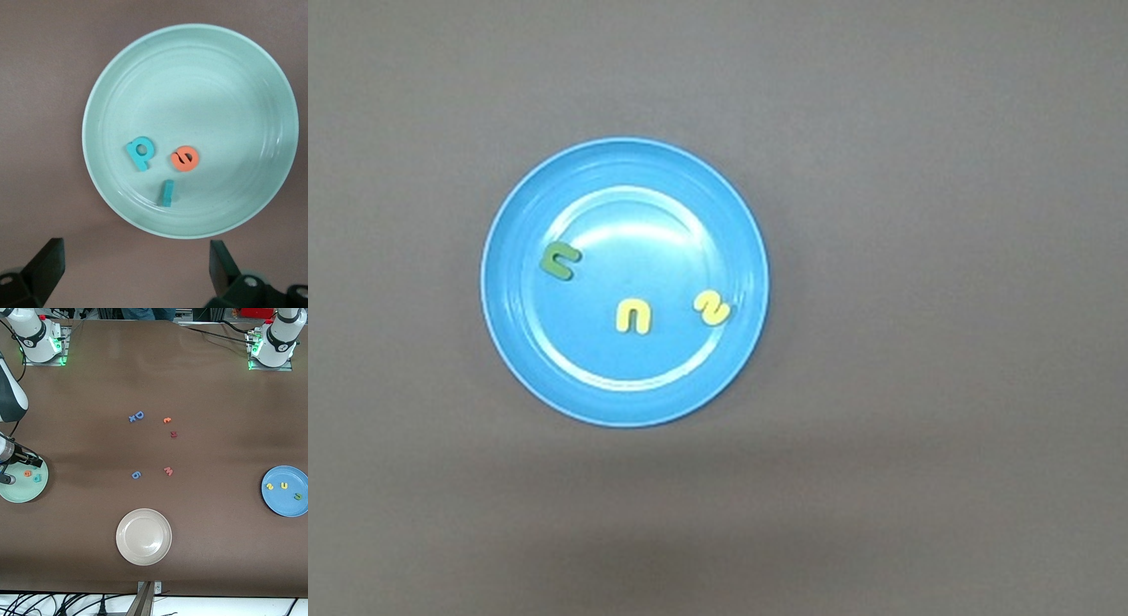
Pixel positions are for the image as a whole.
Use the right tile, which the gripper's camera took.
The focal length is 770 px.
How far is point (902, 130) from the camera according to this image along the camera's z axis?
0.56m

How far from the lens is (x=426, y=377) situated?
54.9 cm

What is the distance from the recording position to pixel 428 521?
21.74 inches

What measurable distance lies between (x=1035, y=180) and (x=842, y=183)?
136 mm

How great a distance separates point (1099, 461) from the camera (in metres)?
0.57

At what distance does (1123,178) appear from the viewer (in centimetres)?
56.7

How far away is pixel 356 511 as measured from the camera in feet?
1.80

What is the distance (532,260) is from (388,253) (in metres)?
0.11

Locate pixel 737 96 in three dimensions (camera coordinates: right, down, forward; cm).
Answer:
(1.2, -14.6, 55.4)

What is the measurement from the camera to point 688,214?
1.799ft

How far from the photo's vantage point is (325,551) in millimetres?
549

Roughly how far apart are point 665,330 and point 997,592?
31.7 centimetres

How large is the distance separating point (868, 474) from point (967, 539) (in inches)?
3.56

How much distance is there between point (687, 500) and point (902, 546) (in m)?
0.16

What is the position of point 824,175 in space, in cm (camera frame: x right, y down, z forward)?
(7.4, -9.3, 55.8)

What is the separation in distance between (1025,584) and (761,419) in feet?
0.78

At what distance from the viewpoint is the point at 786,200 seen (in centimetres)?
55.7

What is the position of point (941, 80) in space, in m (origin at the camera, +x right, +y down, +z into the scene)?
(0.155, -0.156, 0.559)
